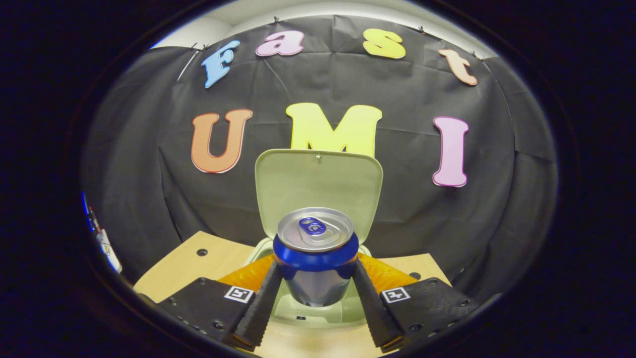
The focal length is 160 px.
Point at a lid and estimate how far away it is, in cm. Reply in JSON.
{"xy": [308, 178], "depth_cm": 22.8}
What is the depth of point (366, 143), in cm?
51.1
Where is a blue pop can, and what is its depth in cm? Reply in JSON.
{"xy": [316, 244], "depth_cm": 9.7}
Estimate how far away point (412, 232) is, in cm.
54.6
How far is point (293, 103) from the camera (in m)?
0.510
